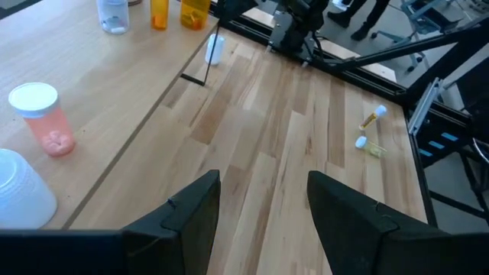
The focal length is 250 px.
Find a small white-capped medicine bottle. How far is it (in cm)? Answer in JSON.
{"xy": [33, 98], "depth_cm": 16.3}
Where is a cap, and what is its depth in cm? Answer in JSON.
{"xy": [380, 111], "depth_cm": 53.7}
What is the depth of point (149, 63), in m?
0.301
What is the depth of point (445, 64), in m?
0.592
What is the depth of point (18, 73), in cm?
24.1
